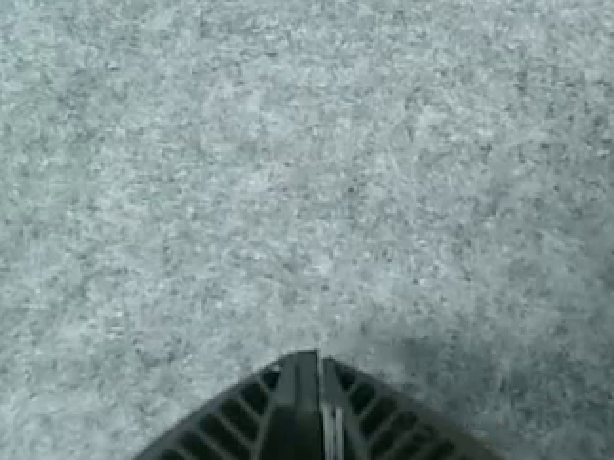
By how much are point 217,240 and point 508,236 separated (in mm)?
61

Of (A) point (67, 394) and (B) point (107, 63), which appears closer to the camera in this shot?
(A) point (67, 394)

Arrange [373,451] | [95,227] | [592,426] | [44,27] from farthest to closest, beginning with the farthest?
[44,27], [95,227], [592,426], [373,451]

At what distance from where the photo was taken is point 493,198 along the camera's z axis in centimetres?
17.9

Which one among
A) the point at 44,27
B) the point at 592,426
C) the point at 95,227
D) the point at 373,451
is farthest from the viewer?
the point at 44,27

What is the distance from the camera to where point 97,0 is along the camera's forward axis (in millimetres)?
207

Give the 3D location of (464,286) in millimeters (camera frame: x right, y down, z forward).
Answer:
(32, 11, 172)

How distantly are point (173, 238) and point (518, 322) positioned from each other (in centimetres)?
7.3

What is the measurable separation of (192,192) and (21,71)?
0.168ft

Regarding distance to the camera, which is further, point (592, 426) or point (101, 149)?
point (101, 149)

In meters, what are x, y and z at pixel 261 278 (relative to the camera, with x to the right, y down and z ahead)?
(-0.009, 0.010, 0.176)

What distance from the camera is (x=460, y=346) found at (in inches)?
6.58

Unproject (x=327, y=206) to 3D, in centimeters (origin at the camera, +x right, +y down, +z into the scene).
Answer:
(0.4, -0.5, 18.2)

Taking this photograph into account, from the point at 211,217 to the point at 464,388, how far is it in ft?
0.208

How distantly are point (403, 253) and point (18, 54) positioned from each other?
0.100 m

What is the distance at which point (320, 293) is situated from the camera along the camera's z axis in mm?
174

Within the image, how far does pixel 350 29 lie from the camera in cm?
20.0

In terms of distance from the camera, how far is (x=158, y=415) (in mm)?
166

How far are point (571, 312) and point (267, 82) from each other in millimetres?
84

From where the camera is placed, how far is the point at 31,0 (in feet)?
0.683

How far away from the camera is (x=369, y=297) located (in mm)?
173

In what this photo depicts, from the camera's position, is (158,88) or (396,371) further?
(158,88)

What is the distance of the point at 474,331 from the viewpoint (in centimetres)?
16.8
